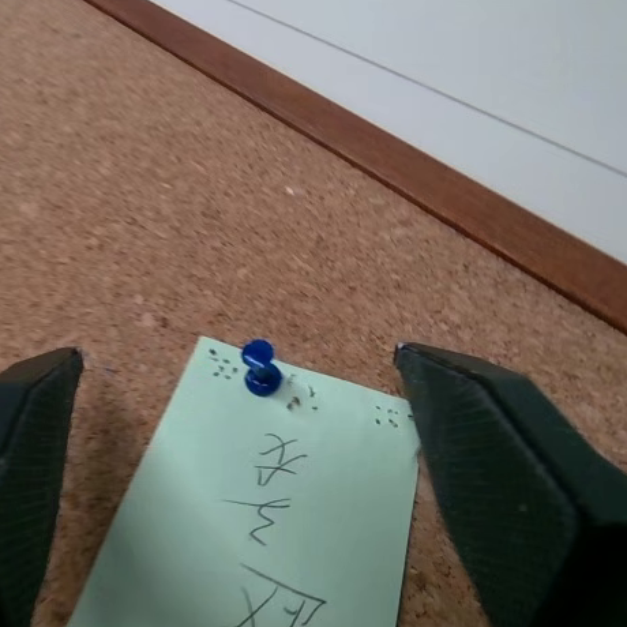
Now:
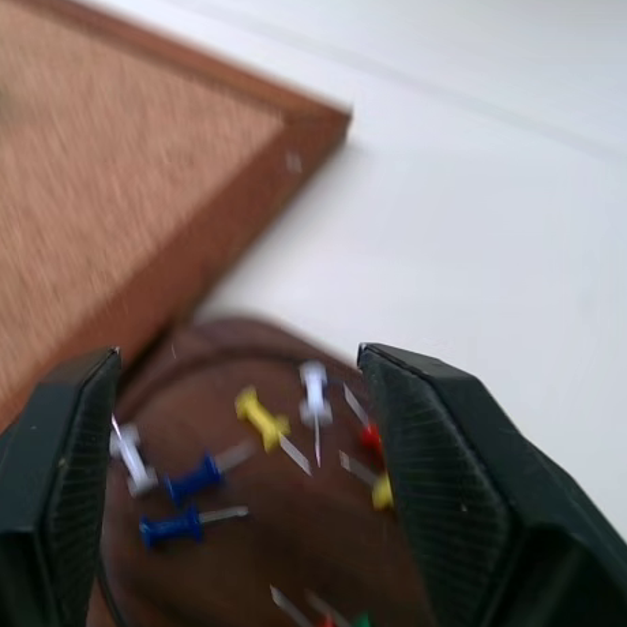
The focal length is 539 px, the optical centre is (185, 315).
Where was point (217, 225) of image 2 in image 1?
out of view
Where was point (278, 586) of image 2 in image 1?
out of view
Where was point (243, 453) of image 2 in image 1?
out of view
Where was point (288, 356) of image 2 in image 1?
out of view
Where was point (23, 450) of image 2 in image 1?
on the gripper
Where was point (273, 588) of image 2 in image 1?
out of view
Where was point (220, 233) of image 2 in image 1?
out of view
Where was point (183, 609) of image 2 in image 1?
out of view
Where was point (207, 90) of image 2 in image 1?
out of view
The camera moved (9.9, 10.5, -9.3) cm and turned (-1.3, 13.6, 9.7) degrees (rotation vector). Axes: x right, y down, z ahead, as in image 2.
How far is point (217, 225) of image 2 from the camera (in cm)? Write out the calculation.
Match in image 1: out of view, so can't triangulate
Depth by eye: about 17.3 cm
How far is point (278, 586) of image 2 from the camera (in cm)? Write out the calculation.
Match in image 1: out of view, so can't triangulate
Depth by eye: about 11.8 cm
